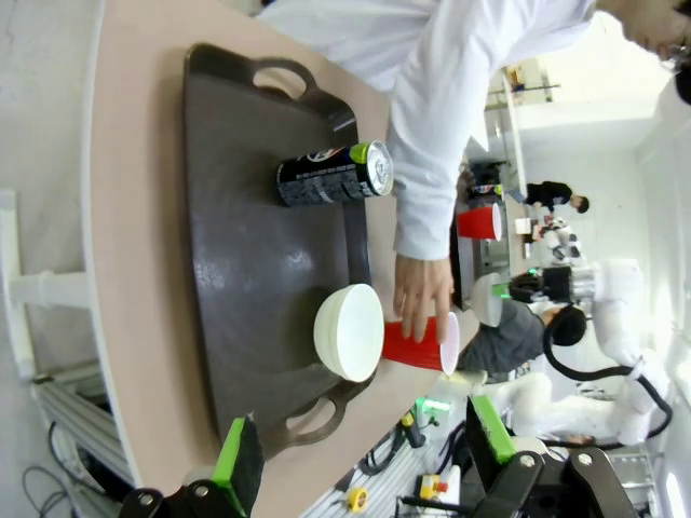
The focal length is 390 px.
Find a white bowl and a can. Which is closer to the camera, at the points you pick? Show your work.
White bowl: at (349, 323), depth ≈ 42.0 cm
Can: at (335, 175), depth ≈ 36.2 cm
Depths: 36.2 < 42.0
Closer: can
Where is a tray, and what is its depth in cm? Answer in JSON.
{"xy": [270, 259], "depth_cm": 41.2}
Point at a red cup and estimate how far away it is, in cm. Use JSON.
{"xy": [433, 355], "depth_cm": 49.4}
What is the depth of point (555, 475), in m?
0.079
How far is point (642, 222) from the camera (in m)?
3.473
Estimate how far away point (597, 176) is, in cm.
370.5
